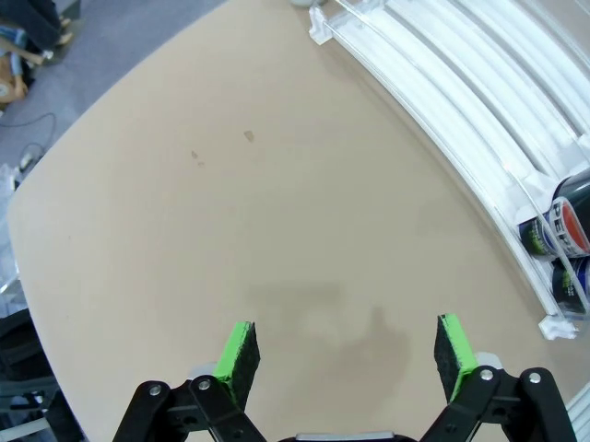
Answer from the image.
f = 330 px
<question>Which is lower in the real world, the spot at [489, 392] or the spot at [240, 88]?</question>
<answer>The spot at [240, 88]</answer>
